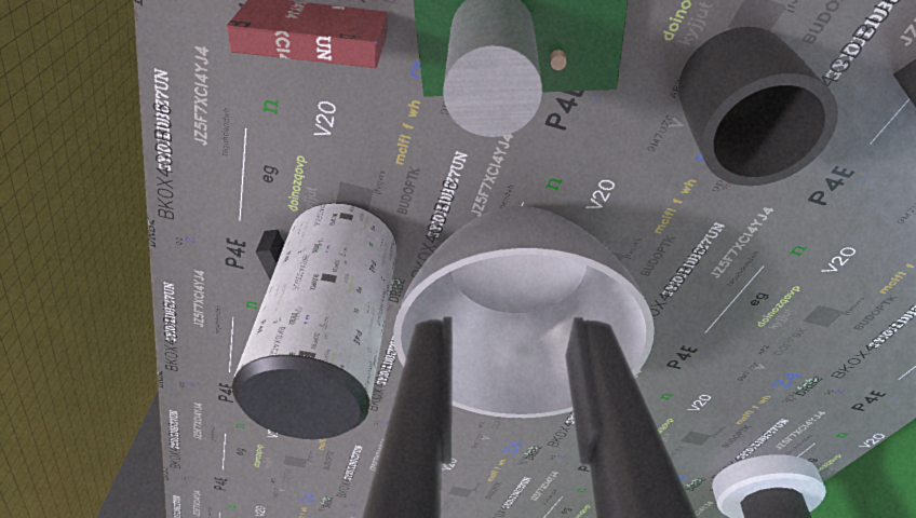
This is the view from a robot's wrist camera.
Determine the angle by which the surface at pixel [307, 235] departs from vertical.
0°

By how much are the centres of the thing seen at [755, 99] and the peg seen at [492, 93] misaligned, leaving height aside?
0.122m

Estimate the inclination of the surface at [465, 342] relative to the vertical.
24°

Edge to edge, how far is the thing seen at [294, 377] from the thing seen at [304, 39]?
0.101m

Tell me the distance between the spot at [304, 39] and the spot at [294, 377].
0.148m

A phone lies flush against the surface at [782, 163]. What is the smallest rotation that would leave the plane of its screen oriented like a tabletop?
89°

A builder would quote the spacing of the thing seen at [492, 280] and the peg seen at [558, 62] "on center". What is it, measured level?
0.137m

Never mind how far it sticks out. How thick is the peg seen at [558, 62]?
0.007m

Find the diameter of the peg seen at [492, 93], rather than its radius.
0.038m

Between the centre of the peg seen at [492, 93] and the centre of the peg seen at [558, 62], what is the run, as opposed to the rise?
0.033m

